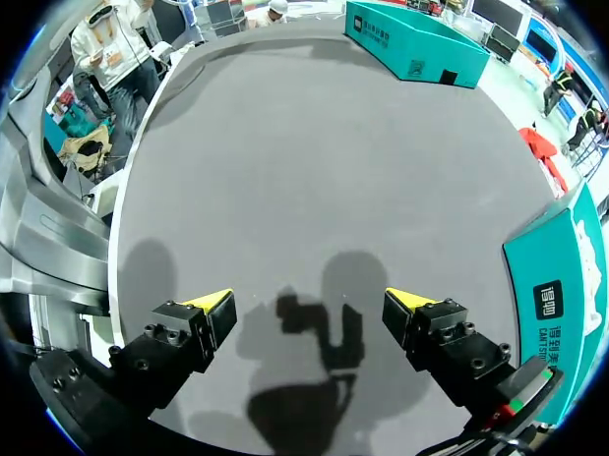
How far does the surface at [301, 207] lie from the point of view of this shot? [inches]
=> 10.0 inches
Camera distance of the surface at [431, 150]? [inches]
=> 10.7 inches
Could you estimate how much farther the surface at [188, 181] is from the camera than the surface at [205, 357]? [inches]
=> 8.5 inches
